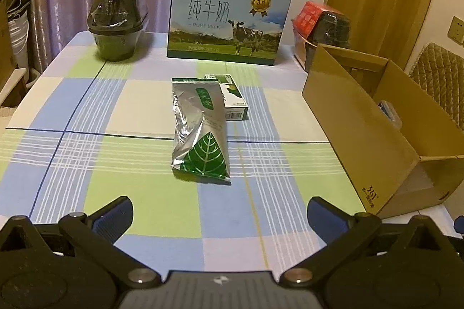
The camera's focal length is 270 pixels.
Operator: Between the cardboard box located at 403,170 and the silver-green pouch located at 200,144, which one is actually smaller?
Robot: The silver-green pouch.
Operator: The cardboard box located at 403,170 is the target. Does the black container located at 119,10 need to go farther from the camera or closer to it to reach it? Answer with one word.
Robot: Closer.
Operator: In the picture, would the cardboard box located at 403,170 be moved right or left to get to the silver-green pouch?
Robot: Left.
